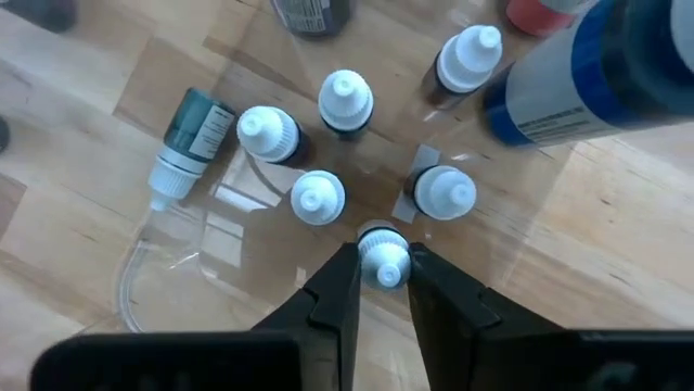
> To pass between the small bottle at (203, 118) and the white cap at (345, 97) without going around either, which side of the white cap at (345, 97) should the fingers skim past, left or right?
left
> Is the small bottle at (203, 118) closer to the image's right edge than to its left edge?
no
